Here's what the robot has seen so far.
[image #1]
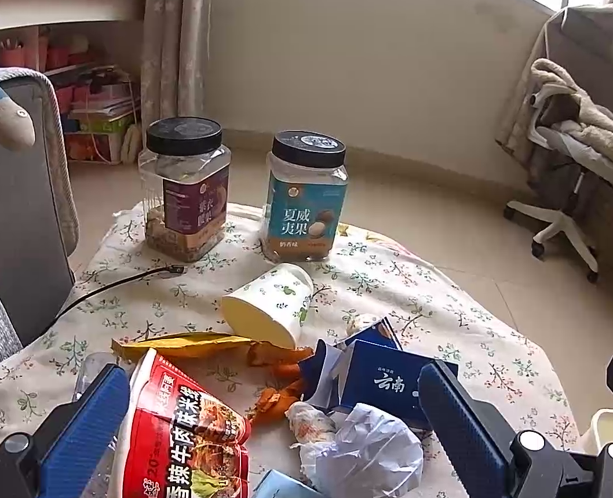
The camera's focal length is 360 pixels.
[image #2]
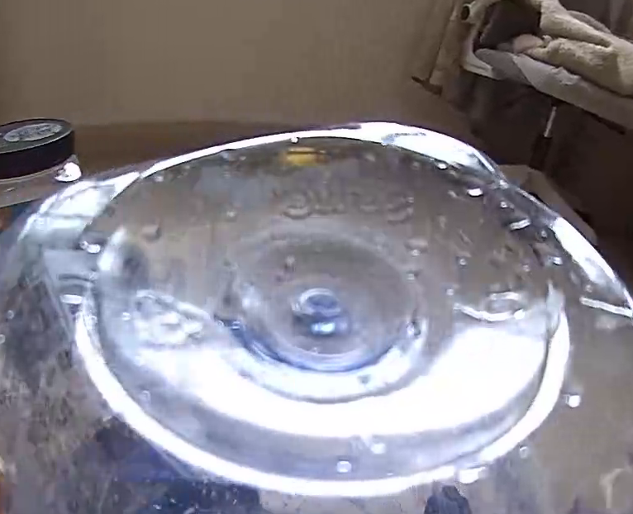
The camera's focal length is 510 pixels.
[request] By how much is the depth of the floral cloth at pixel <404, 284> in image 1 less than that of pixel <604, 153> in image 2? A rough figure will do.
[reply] 44 inches
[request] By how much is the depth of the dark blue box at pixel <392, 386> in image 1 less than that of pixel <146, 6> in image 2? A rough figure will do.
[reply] 41 inches
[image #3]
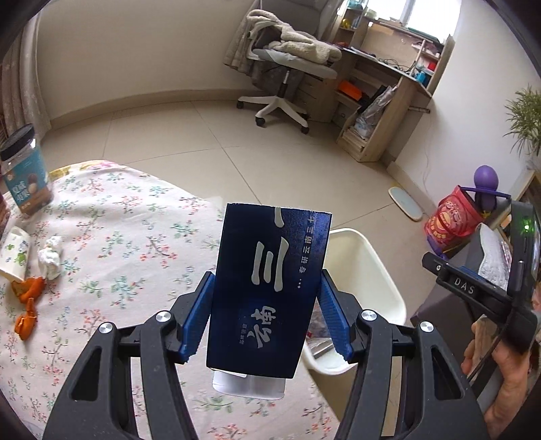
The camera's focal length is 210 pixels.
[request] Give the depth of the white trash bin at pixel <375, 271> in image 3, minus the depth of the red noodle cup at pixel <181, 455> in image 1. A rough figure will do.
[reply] 7 inches
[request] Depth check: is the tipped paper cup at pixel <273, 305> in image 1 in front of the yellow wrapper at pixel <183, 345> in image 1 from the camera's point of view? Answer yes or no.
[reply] No
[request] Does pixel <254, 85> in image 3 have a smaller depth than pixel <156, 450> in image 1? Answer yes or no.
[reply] No
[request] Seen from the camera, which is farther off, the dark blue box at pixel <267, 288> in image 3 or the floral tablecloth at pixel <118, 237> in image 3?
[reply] The floral tablecloth
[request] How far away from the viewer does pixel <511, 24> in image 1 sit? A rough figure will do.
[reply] About 48 inches
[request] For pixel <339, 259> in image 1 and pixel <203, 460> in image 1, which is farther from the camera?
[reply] Pixel <339, 259> in image 1
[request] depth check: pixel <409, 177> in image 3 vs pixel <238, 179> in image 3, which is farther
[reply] Pixel <409, 177> in image 3
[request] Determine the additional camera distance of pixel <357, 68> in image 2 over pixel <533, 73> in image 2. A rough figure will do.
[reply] About 17 inches
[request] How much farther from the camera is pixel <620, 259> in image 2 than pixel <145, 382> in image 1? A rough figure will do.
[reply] 50 inches
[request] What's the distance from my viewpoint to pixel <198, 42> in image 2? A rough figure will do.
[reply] About 57 inches
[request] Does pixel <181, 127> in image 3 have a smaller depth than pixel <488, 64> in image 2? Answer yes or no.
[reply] Yes
